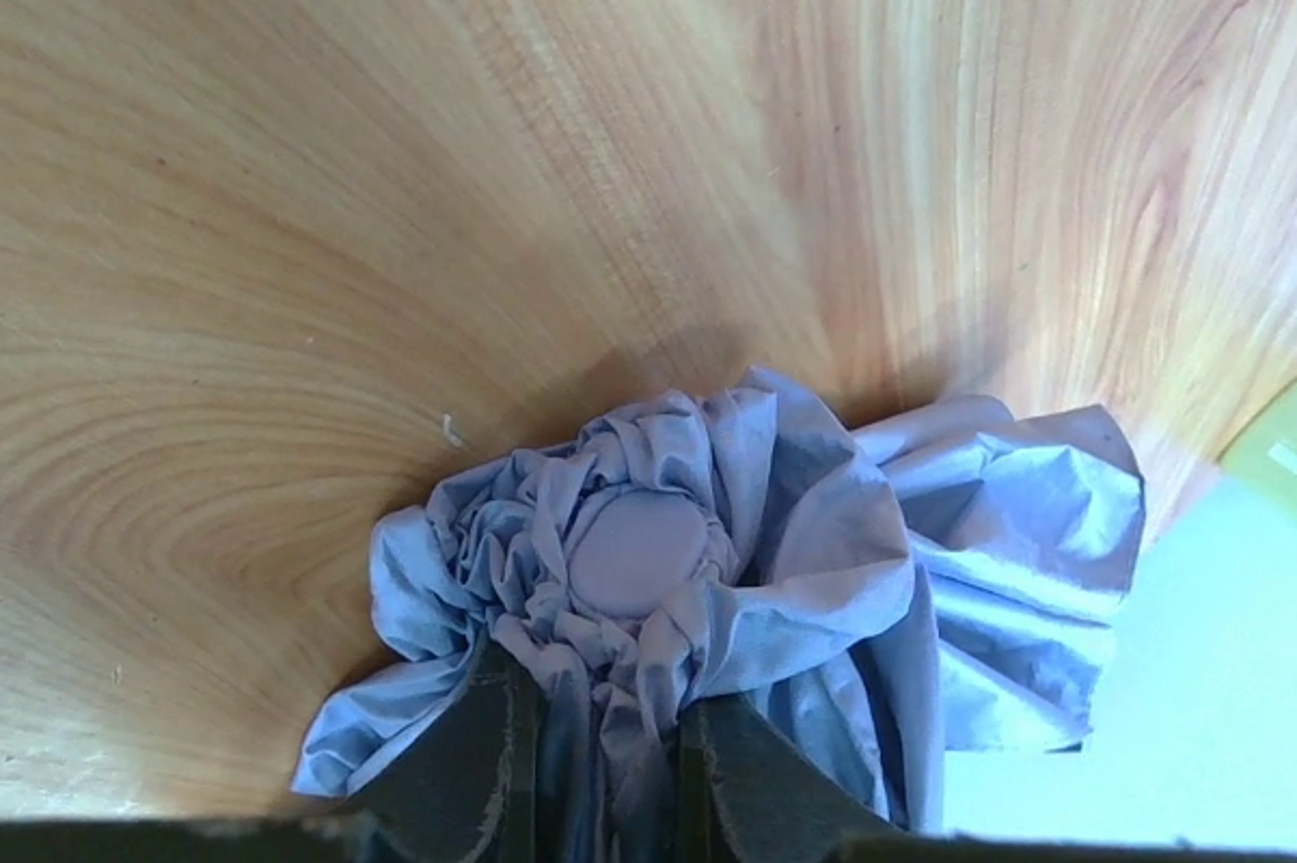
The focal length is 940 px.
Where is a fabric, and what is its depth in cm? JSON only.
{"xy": [868, 577], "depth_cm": 12.3}
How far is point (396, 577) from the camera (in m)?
0.130
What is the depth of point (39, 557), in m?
0.098
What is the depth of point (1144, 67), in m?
0.177
